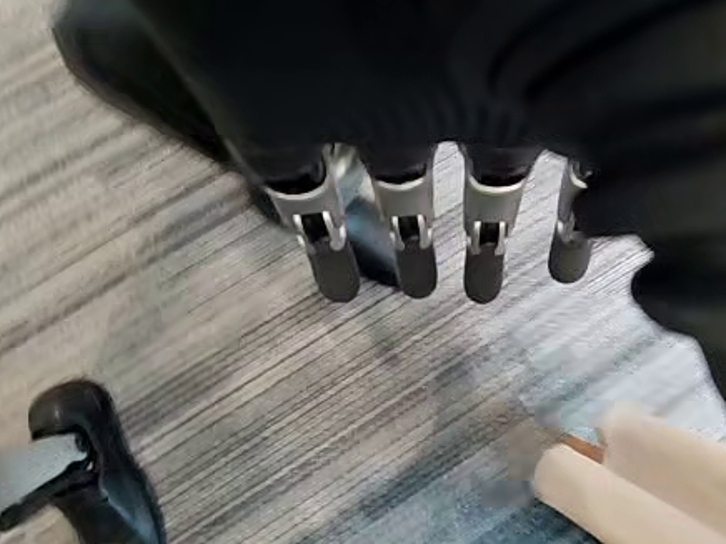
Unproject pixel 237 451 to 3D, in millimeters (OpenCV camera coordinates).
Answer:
(-134, 194, 549)

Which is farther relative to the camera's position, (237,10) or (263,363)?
(263,363)

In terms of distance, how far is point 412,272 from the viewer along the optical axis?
18.7 centimetres

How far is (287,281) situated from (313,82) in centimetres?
51.7

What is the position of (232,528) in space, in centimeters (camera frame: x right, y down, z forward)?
(-13.7, 27.1, 53.0)

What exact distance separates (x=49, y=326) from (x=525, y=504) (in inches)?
21.76

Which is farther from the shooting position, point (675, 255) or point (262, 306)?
point (262, 306)

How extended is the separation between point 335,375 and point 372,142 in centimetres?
48.4

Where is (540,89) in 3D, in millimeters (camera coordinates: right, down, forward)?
(22, -23, 64)

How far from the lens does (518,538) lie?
1.569 ft

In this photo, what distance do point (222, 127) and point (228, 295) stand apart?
1.689ft

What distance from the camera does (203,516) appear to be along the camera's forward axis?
53.8 centimetres

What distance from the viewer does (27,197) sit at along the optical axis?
25.85 inches

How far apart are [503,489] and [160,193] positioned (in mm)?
507

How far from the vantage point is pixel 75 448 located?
0.497 meters

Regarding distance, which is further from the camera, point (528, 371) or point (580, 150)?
point (528, 371)

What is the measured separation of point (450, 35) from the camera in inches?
2.56

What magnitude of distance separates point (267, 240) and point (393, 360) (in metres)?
0.199

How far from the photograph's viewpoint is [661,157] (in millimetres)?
58

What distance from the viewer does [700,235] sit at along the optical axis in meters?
0.056

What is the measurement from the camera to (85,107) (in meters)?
0.676
